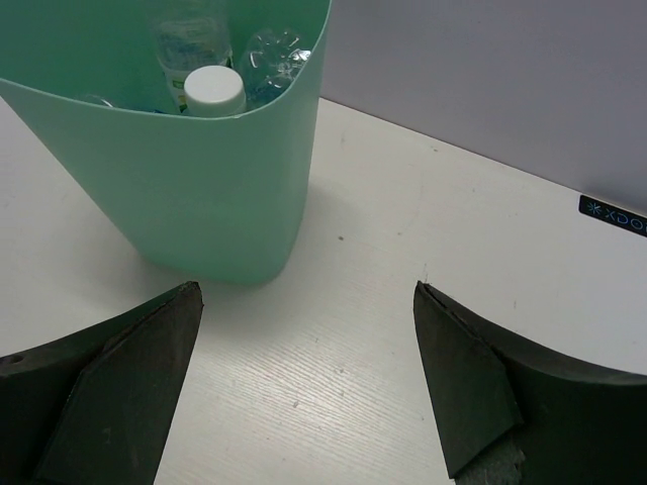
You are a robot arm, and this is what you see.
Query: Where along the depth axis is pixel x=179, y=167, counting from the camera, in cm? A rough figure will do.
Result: Maybe 25 cm.
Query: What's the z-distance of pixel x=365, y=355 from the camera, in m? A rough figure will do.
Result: Somewhere near 0.42 m.
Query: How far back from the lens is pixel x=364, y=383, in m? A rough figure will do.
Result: About 0.40 m from the camera.
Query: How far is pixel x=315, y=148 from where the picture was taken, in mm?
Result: Close to 554 mm.
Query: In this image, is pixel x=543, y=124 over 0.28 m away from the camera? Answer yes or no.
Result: yes
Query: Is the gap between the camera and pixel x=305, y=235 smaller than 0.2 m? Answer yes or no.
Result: no
